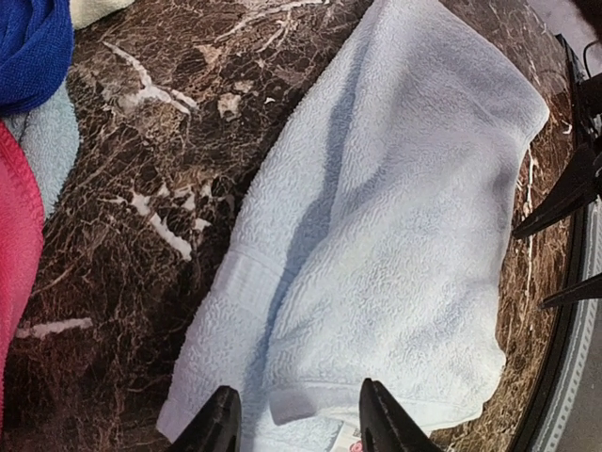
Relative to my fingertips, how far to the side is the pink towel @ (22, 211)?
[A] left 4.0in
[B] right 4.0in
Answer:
A
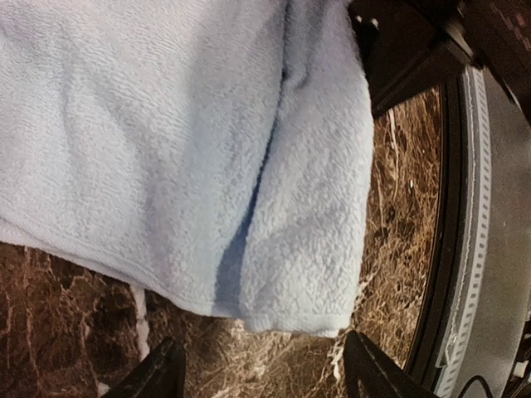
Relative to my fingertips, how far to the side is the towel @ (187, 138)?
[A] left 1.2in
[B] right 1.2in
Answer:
A
